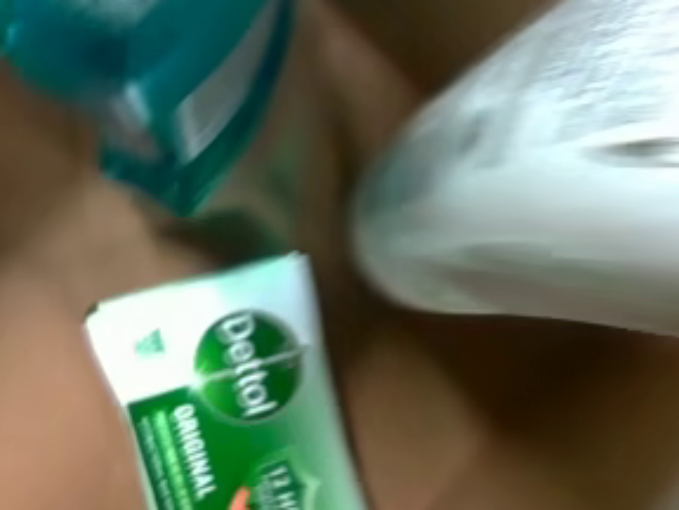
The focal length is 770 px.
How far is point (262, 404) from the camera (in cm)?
19.2
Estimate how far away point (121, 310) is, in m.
0.19
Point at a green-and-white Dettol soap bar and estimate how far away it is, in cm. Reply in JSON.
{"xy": [208, 341], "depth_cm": 19.1}
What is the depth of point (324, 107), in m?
0.22
